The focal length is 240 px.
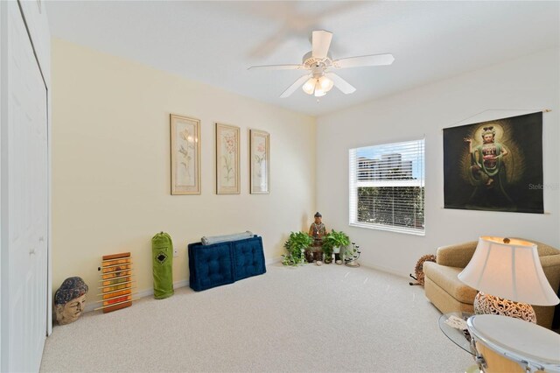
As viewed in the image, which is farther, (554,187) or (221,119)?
(221,119)

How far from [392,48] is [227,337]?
10.5 ft

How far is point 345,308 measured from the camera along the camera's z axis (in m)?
2.61

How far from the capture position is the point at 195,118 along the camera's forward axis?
131 inches

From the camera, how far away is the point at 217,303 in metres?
2.73

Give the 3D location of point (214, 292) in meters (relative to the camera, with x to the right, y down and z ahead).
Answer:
(-0.82, 1.33, 3.01)

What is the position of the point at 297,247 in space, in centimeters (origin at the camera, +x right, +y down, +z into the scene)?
(32, 108, 424)

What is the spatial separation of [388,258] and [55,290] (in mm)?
4174

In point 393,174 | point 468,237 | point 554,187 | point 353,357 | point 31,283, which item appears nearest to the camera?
point 31,283

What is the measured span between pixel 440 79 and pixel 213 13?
2935 mm

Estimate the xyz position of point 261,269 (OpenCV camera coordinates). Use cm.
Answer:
(-29, 128, 370)

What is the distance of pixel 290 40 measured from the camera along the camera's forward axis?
7.63 ft

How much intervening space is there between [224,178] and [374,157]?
251 cm

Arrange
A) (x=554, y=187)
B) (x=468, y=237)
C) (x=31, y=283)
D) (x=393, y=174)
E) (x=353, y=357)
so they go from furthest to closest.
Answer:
1. (x=393, y=174)
2. (x=468, y=237)
3. (x=554, y=187)
4. (x=353, y=357)
5. (x=31, y=283)

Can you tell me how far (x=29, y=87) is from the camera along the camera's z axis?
1.38 metres

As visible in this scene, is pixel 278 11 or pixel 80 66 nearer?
pixel 278 11

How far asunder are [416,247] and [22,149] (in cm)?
413

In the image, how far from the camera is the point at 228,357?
1852mm

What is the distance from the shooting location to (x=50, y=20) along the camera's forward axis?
83.2 inches

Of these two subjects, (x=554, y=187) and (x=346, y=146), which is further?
(x=346, y=146)

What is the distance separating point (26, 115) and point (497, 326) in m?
2.69

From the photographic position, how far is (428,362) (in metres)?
1.79

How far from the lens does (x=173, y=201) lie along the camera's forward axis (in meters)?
3.15
